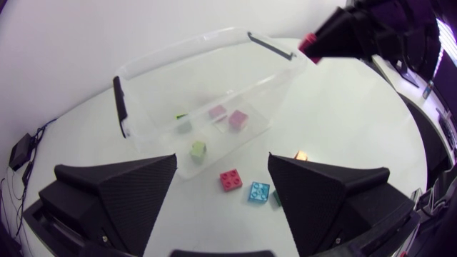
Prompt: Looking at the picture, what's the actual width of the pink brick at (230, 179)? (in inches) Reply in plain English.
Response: 1.3 inches

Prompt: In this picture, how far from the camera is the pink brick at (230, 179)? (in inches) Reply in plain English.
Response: The camera is 10.5 inches from the pink brick at (230, 179).

